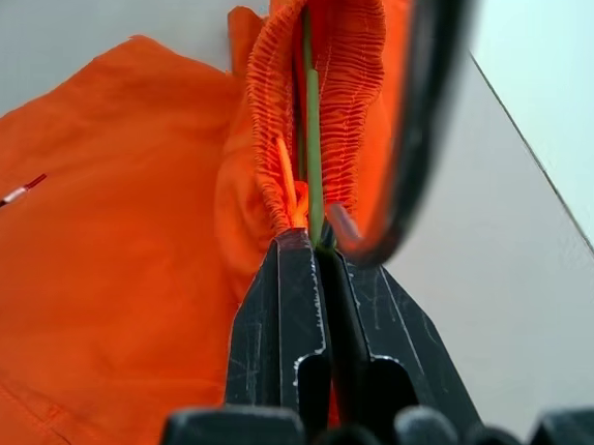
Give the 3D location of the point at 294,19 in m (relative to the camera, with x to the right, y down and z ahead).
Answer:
(-0.001, -0.061, 0.121)

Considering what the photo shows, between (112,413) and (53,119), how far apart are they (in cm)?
18.5

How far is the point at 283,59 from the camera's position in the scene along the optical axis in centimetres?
12.4

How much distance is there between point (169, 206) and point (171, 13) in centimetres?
17.7

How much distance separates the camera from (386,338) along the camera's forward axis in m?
0.06

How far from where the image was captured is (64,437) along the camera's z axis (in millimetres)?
194

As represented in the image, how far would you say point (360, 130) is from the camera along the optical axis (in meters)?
0.13

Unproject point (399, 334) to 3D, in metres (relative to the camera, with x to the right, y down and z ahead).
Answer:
(0.016, 0.017, 0.063)

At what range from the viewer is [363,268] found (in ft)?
0.24

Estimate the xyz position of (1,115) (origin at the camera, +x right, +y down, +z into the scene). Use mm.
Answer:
(-195, -71, 261)

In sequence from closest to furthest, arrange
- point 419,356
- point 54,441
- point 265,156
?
point 419,356 < point 265,156 < point 54,441

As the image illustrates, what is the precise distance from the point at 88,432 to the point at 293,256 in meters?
0.18

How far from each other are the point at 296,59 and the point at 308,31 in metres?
0.01

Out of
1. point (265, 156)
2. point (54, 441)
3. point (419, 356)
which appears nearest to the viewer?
point (419, 356)

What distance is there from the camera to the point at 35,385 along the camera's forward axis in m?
0.20

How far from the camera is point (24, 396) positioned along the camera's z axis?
197mm

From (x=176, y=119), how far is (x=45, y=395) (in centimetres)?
17.8

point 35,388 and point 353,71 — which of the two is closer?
point 353,71

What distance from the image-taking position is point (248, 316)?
0.217ft

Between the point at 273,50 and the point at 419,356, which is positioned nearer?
the point at 419,356

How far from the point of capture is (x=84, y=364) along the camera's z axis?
0.21m

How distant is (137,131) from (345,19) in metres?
0.18
